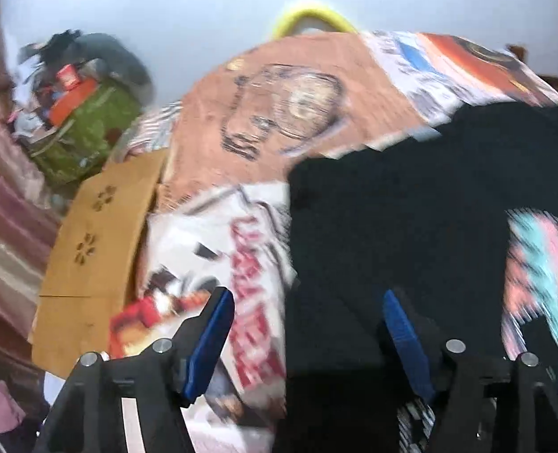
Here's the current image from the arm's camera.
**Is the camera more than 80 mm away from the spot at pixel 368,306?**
yes

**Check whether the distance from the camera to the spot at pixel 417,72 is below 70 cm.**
yes

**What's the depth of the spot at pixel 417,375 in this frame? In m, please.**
0.069 m

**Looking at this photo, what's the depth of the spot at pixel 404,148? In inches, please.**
10.1 in

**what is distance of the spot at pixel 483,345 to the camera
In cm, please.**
12.2 cm

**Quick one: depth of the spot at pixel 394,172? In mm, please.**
236 mm

